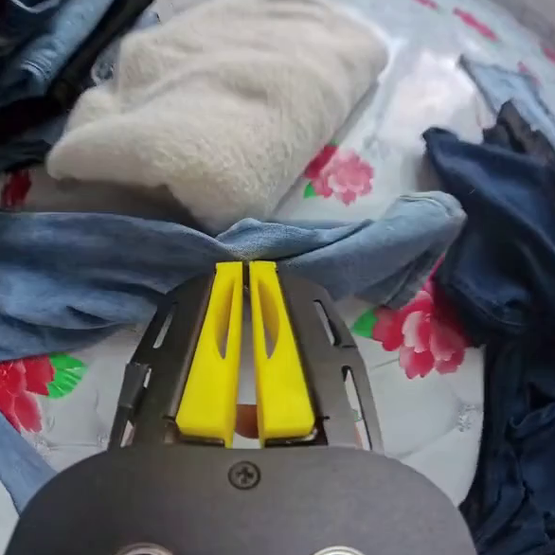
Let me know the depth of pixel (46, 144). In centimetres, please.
Its depth is about 25.3 centimetres.
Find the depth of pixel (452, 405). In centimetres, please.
About 26.9 centimetres.
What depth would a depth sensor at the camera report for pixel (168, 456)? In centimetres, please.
Its depth is about 4.5 centimetres.
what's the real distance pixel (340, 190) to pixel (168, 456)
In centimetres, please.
I'd say 30.0 centimetres.
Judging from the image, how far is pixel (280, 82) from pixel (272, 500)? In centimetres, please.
About 26.8 centimetres apart.
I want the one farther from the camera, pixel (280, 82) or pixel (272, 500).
That would be pixel (280, 82).
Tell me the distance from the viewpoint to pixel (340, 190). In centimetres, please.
Depth: 29.6 centimetres.
